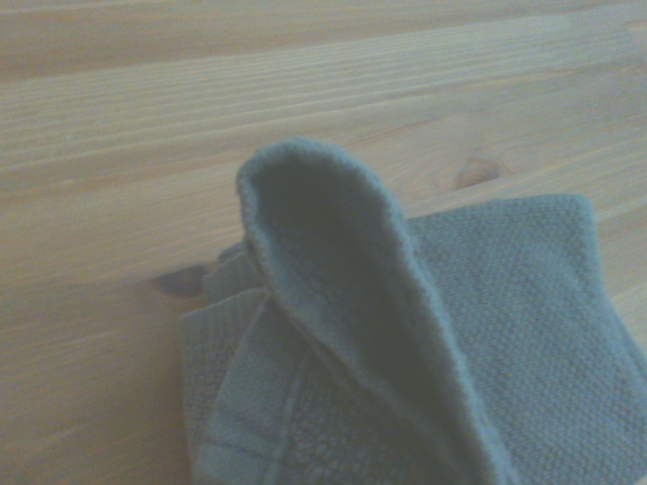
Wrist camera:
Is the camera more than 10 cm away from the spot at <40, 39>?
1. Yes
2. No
1
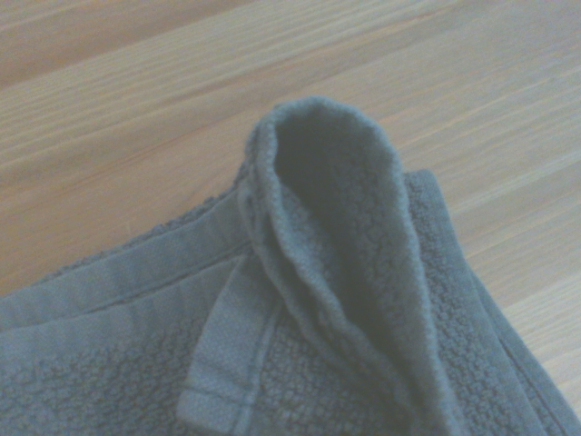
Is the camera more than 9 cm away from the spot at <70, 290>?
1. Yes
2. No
1
